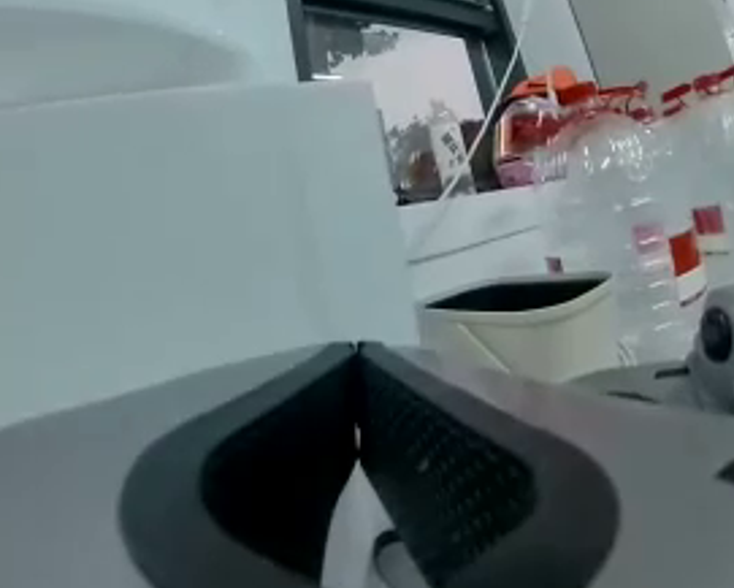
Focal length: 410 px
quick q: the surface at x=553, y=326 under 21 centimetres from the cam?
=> No.
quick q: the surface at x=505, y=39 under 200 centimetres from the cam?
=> Yes.
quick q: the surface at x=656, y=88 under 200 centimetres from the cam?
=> Yes.
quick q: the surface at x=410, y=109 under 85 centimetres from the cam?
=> No.
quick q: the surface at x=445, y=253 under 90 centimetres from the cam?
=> Yes.
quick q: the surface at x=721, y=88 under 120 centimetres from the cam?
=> Yes.
